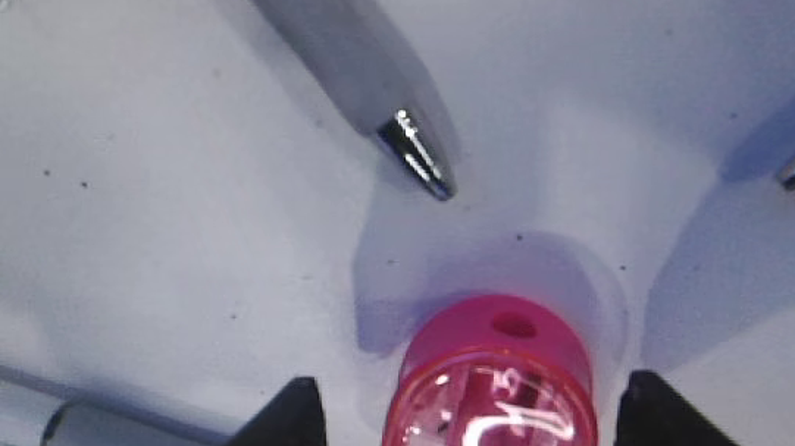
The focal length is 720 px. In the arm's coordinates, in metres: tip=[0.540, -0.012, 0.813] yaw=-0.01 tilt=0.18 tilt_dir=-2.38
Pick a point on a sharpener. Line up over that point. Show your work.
Sharpener: at (493, 426)
Going straight down, the gripper lands at: (465, 394)
Error right in the picture ≈ 0.005 m
Error up in the picture ≈ -0.004 m
Picture right, in the arm's axes = (cos(yaw), sin(yaw)) = (cos(-0.01), sin(-0.01)) = (1.000, -0.010)
Picture up, in the arm's axes = (-sin(yaw), cos(yaw)) = (0.010, 1.000)
Move = error right × picture right + error up × picture up = 0.005 × (1.000, -0.010) + (-0.004) × (0.010, 1.000) = (0.005, -0.004) m
Goal = tip + move = (0.540, -0.012) + (0.005, -0.004) = (0.545, -0.016) m
Length of the move = √(0.005² + (-0.004)²) = 0.006 m
Lined up before moving (within 0.02 m)? 0.006 < 0.02, so yes
